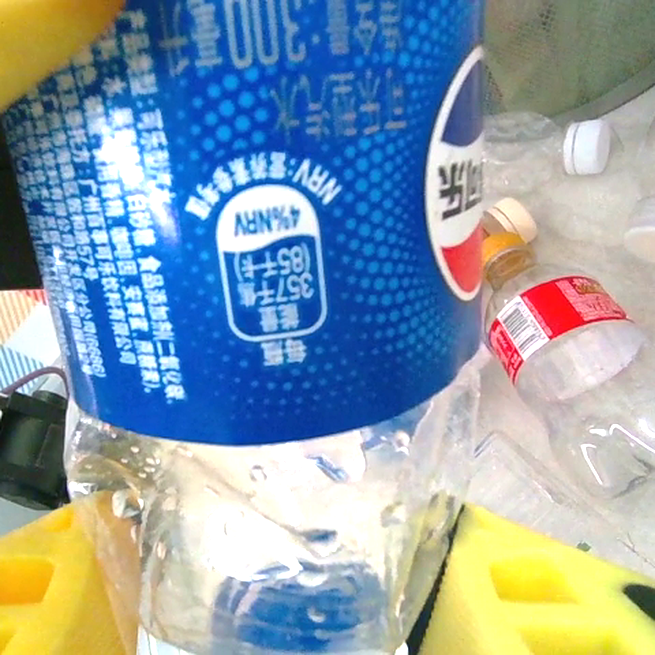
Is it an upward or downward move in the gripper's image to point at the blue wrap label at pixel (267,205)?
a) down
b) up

b) up

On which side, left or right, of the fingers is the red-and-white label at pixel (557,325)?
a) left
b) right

b) right

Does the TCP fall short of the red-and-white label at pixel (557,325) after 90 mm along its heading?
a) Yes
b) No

a) Yes

